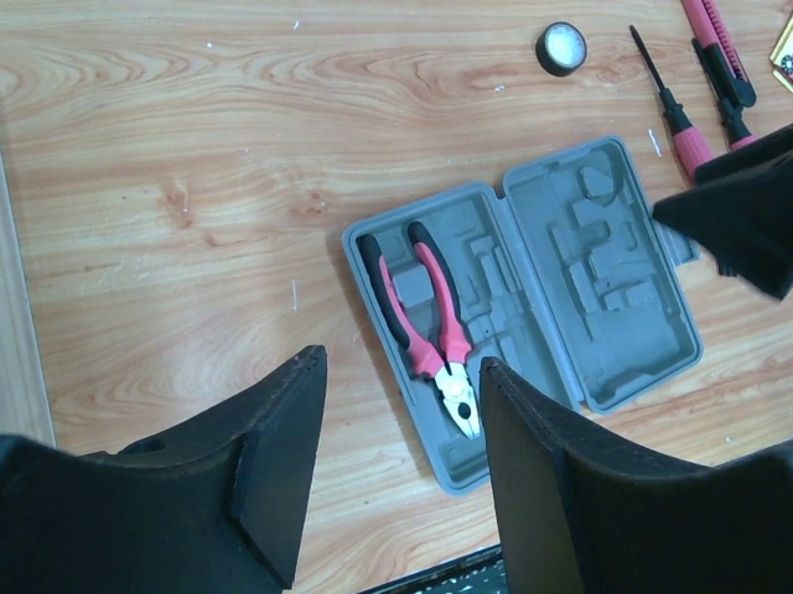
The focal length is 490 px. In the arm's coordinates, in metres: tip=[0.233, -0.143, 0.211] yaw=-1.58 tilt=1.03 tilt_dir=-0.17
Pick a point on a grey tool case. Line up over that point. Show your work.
Grey tool case: at (560, 259)
Where the gripper would land: (330, 364)
Offset right in the image: about 0.179 m
Offset up in the image: about 0.089 m
Image right, in the arm's axes = (cos(yaw), sin(yaw)) = (cos(-1.58), sin(-1.58)) = (-0.009, -1.000)
Image up, in the arm's axes = (-sin(yaw), cos(yaw)) = (1.000, -0.009)
Move = offset right * image right + offset up * image up = 0.179 * (-0.009, -1.000) + 0.089 * (1.000, -0.009) = (0.087, -0.180) m
New position = tip + move = (0.233, -0.143) + (0.087, -0.180) = (0.320, -0.323) m
Length of the move = sqrt(0.087^2 + (-0.180)^2) = 0.200 m
Lined up before moving (within 0.02 m)? 0.200 >= 0.02, so no
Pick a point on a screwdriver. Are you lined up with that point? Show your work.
Screwdriver: at (692, 149)
Where the gripper would land: (330, 364)
Offset right in the image: about 0.307 m
Offset up in the image: about 0.198 m
Image right, in the arm's axes = (cos(yaw), sin(yaw)) = (cos(-1.58), sin(-1.58)) = (-0.009, -1.000)
Image up, in the arm's axes = (-sin(yaw), cos(yaw)) = (1.000, -0.009)
Move = offset right * image right + offset up * image up = 0.307 * (-0.009, -1.000) + 0.198 * (1.000, -0.009) = (0.195, -0.309) m
New position = tip + move = (0.233, -0.143) + (0.195, -0.309) = (0.428, -0.452) m
Length of the move = sqrt(0.195^2 + (-0.309)^2) = 0.365 m
Lined up (within 0.02 m)? 0.365 >= 0.02, so no
